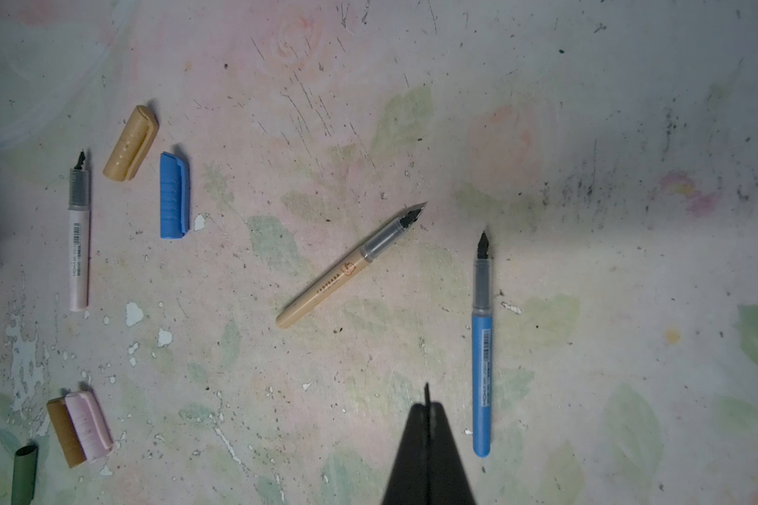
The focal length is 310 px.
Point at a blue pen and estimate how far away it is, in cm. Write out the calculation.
Position in the image: (481, 313)
Edges: (481, 234), (481, 457)
Size in pixels = 457 − 234 = 223 px
Actual size ≈ 12.2 cm
Depth = focal length × actual size / size in pixels = 310 × 12.2 / 223 = 17.0 cm
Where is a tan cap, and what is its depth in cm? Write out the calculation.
Position in the image: (136, 139)
Edges: (115, 180), (150, 110)
Size in pixels = √((150 − 115)² + (180 − 110)²) = 78 px
Actual size ≈ 5.8 cm
Depth = focal length × actual size / size in pixels = 310 × 5.8 / 78 = 23.1 cm
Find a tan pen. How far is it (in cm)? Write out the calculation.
Position in the image: (386, 236)
Edges: (277, 324), (423, 208)
Size in pixels = √((423 − 277)² + (324 − 208)²) = 186 px
Actual size ≈ 12.3 cm
Depth = focal length × actual size / size in pixels = 310 × 12.3 / 186 = 20.5 cm
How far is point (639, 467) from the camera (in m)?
0.172
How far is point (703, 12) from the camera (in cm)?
15.2
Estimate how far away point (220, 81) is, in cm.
22.0
